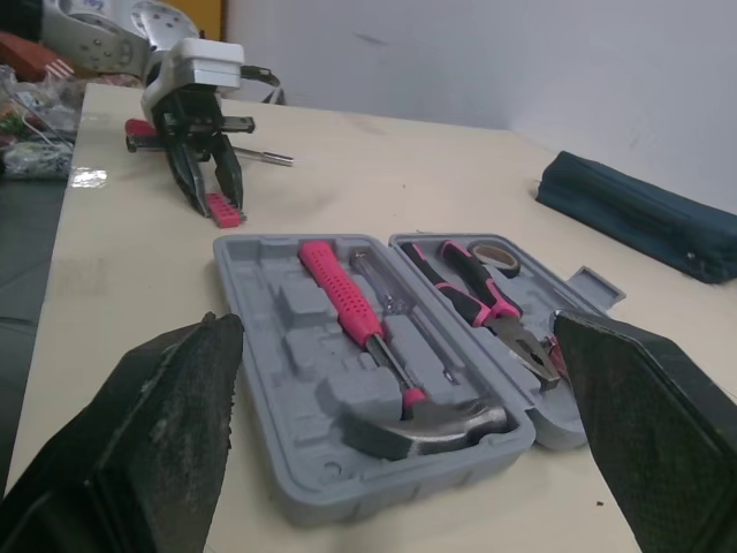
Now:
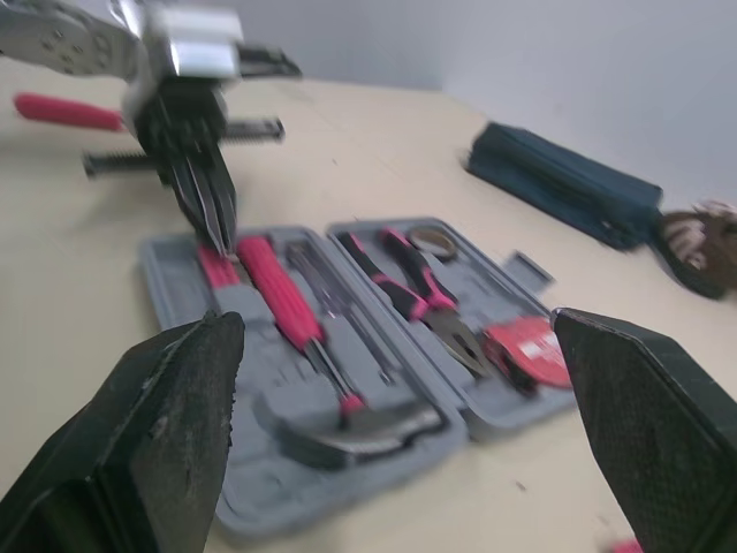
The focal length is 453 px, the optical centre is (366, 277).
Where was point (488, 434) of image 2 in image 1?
[557, 440]
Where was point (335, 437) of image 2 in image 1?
[397, 426]
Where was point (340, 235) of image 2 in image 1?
[402, 244]
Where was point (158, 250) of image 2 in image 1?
[231, 249]
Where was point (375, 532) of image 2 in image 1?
[436, 526]
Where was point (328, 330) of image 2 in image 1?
[391, 328]
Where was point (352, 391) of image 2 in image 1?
[415, 384]
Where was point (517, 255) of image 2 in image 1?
[584, 270]
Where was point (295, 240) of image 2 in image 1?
[358, 246]
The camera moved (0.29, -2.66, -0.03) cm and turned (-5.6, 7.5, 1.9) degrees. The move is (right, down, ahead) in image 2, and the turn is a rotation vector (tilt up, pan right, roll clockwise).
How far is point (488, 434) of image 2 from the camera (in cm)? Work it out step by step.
Same point in image 1: (557, 440)
Lens distortion: small
Without the rotation = (557, 440) rotated by (5.6, -7.5, -1.9) degrees = (490, 381)
Disparity in y = 381 - 434 = -53 px
Pixels from centre = 381 - 277 = 104 px
Depth = (focal length * move down - pixels from centre * move ahead) / disparity = (453 * (-2.66) - 104 * (-0.03)) / (-53) = (-1204.98 - (-3.12)) / (-53) = -1201.86 / (-53) = 22.7 cm
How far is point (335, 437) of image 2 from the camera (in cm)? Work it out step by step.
Same point in image 1: (397, 426)
Lens distortion: small
Without the rotation = (397, 426) rotated by (5.6, -7.5, -1.9) degrees = (342, 378)
Disparity in y = 378 - 437 = -59 px
Pixels from centre = 378 - 277 = 101 px
Depth = (focal length * move down - pixels from centre * move ahead) / disparity = (453 * (-2.66) - 101 * (-0.03)) / (-59) = (-1204.98 - (-3.03)) / (-59) = -1201.95 / (-59) = 20.4 cm
